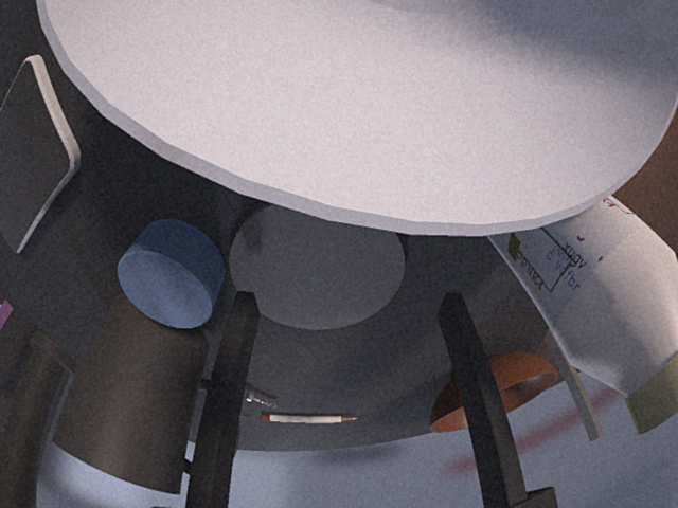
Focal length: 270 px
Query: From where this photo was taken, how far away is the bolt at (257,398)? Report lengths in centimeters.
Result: 22.6
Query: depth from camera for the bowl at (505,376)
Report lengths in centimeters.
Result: 16.2
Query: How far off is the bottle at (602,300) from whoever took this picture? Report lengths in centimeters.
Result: 4.3
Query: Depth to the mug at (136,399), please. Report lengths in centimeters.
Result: 9.5
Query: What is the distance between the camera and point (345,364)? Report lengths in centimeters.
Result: 19.6
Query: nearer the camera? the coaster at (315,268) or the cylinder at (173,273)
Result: cylinder
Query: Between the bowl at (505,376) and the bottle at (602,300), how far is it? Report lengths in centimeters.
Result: 15.8
